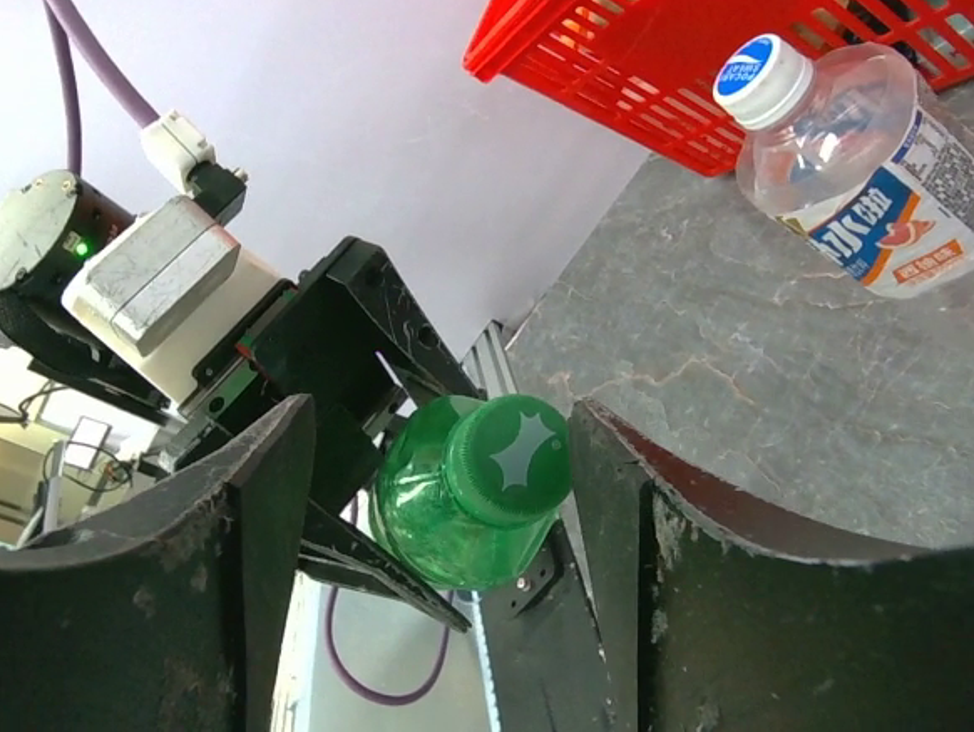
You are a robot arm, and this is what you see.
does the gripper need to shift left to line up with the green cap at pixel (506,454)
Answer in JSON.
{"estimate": false}
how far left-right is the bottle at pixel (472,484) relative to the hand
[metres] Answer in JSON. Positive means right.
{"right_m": 0.007}
